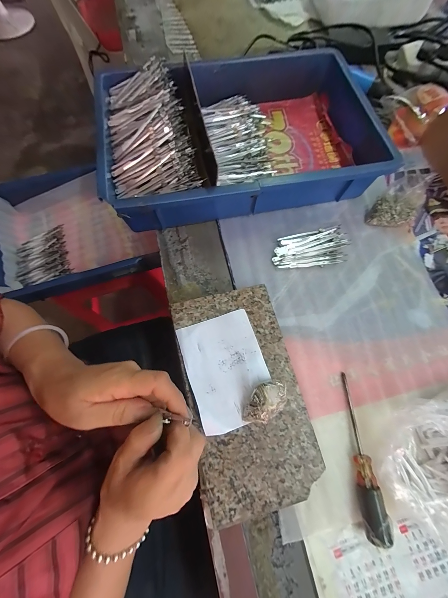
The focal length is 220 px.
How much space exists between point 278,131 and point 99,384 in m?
0.513

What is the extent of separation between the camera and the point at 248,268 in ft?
1.117

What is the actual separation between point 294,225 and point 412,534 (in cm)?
41.8

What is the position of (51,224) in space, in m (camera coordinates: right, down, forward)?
(-0.434, -0.188, 0.554)

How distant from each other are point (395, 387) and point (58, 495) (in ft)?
1.323

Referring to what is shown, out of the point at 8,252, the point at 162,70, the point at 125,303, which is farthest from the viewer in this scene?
the point at 125,303

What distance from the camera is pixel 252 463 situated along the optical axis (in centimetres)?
23.9

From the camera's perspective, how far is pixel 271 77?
0.413 m

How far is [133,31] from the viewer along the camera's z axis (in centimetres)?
53.3

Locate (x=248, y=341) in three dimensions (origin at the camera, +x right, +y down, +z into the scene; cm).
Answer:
(3.0, 5.4, 27.6)

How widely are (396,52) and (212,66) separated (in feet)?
1.505

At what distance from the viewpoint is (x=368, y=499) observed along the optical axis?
24.0 cm

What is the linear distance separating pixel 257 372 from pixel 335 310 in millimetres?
153

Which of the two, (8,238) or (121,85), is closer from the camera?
(121,85)

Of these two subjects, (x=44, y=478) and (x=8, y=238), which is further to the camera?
(x=8, y=238)

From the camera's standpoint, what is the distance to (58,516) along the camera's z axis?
200mm

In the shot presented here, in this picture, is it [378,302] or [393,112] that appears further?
[393,112]

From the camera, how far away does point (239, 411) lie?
25.3cm

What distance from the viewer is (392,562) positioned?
240 mm

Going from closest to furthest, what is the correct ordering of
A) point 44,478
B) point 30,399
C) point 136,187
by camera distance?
1. point 44,478
2. point 30,399
3. point 136,187

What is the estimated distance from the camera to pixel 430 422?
23.4cm

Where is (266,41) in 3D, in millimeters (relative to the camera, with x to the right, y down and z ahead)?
(96, -586, 501)

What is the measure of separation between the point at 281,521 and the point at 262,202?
1.338ft
